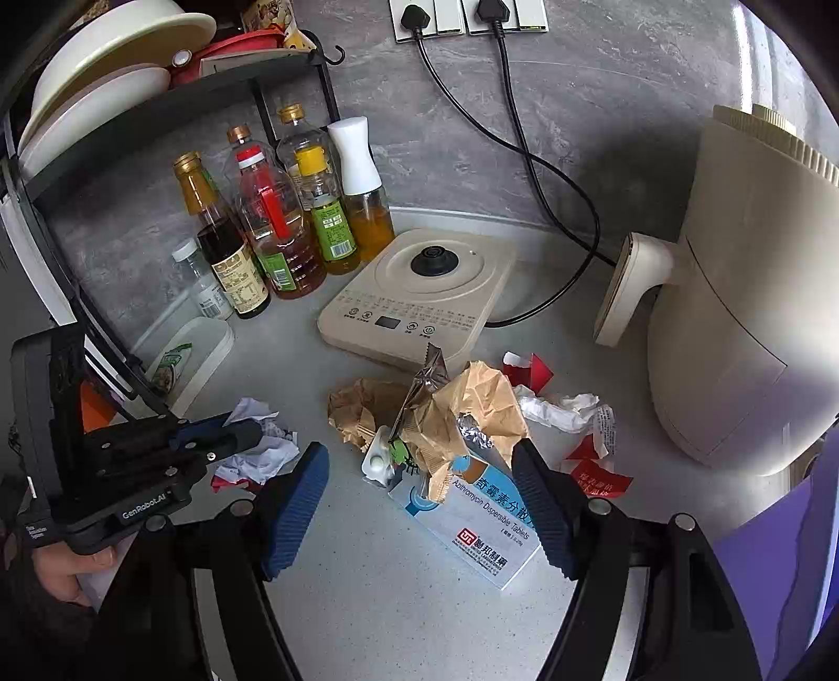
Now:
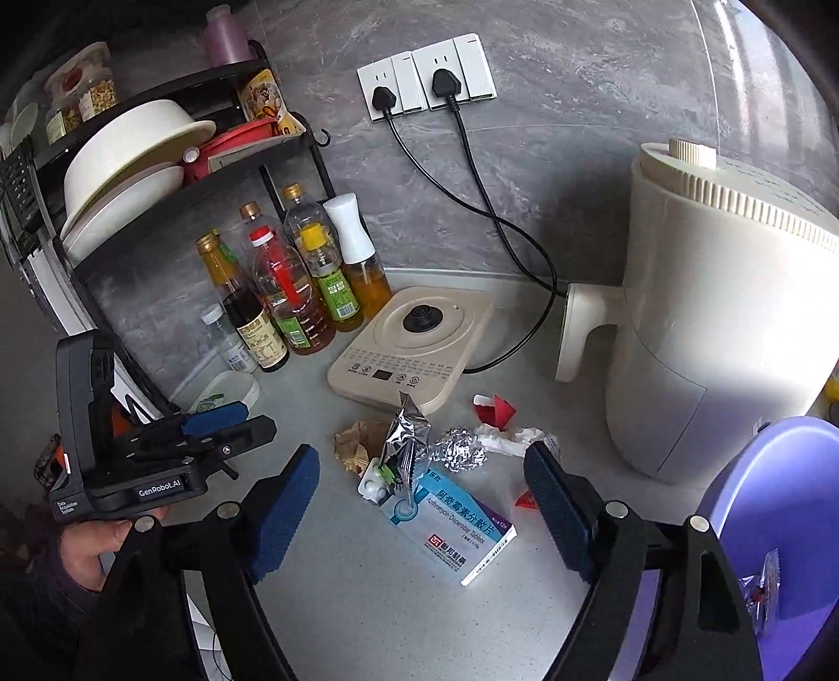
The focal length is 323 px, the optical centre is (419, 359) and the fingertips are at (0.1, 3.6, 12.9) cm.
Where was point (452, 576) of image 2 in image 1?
[487, 580]
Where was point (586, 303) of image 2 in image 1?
[650, 257]
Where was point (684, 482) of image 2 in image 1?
[745, 469]
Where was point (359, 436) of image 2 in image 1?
[362, 397]
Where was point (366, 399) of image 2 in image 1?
[367, 351]
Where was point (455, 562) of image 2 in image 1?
[493, 564]
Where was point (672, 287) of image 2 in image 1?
[770, 249]
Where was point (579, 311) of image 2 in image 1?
[642, 265]
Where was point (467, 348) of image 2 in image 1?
[491, 297]
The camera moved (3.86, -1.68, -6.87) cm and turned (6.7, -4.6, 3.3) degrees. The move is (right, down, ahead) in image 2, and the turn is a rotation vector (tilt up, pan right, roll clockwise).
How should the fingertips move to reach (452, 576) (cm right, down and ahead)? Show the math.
Match in image 1: (487, 580)
Lens distortion: too large to triangulate
Depth by eye ≈ 20.9 cm
Right of the camera ≈ 2.6 cm
Down from the camera ≈ 16.9 cm
From the fingertips = (right, down, depth) − fingertips = (2.6, 16.9, 20.9) − (0.1, 3.6, 12.9) = (2.5, 13.3, 8.0) cm
Would the fingertips close on that exact spot? no
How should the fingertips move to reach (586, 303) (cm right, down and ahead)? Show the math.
Match in image 1: (650, 257)
Lens distortion: too large to triangulate
Depth by eye ≈ 24.3 cm
Right of the camera ≈ 14.1 cm
Down from the camera ≈ -4.7 cm
From the fingertips = (right, down, depth) − fingertips = (14.1, -4.7, 24.3) − (0.1, 3.6, 12.9) = (14.0, -8.3, 11.4) cm
Would the fingertips close on that exact spot? no
